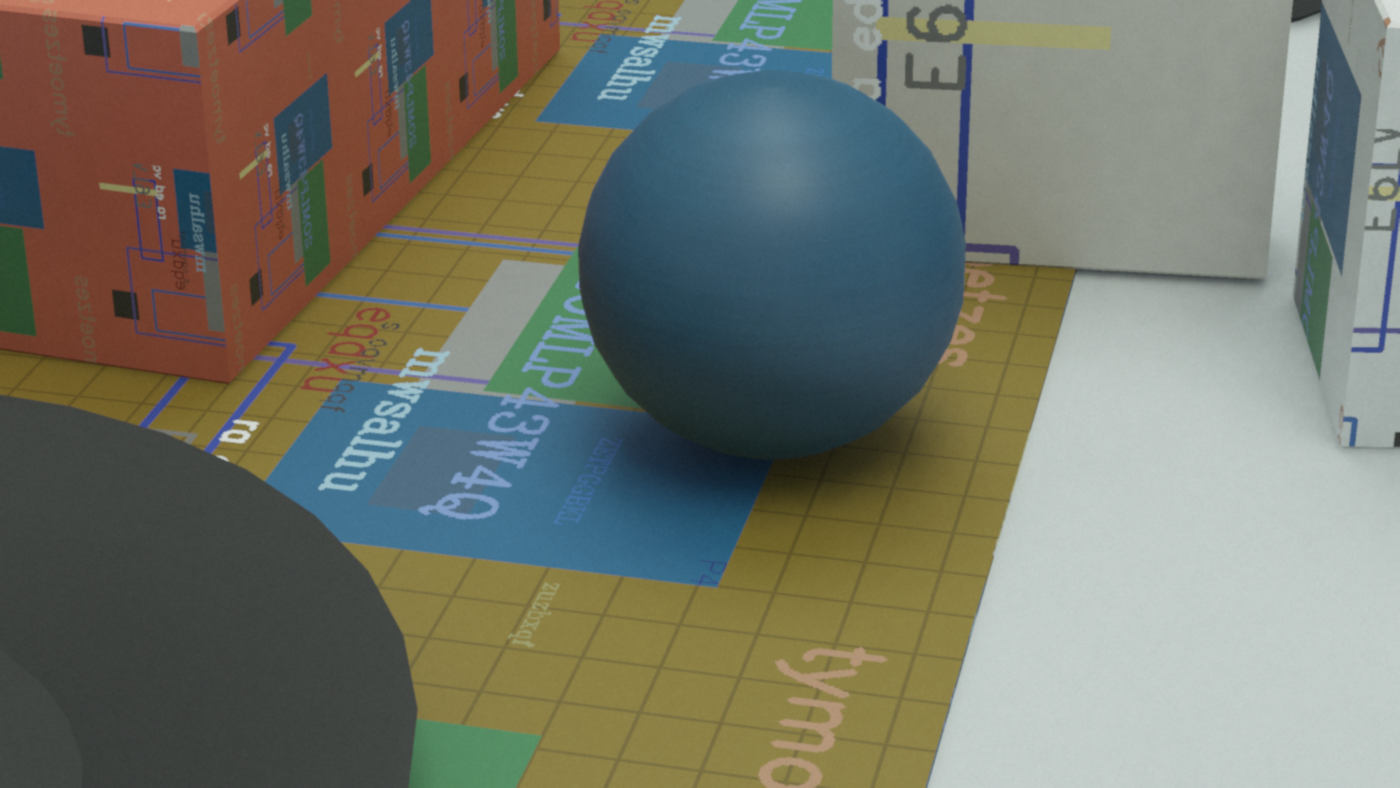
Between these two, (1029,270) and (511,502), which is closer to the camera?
(511,502)

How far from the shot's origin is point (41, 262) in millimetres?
529

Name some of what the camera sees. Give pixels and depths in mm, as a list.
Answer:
- ball (772,264): 462 mm

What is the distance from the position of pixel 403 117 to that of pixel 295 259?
5.4cm

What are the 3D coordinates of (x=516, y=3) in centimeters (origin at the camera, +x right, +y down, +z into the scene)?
(-4.1, -8.7, 64.4)

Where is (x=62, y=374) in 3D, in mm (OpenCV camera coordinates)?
(-118, -4, 534)

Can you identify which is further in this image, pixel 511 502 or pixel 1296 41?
pixel 1296 41

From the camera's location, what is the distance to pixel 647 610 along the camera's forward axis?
0.460 meters

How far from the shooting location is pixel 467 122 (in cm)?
62.5

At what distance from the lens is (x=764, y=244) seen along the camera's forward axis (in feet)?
1.516

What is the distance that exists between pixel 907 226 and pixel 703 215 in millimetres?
34

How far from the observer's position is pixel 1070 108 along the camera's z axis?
0.554 meters

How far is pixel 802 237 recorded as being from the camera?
1.517 ft

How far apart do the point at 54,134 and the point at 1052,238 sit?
0.193 meters

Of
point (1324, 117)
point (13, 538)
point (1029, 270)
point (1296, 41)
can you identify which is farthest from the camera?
point (1296, 41)

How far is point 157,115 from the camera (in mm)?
507

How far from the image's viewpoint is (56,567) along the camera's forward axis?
0.455 meters

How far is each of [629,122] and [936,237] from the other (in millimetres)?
175
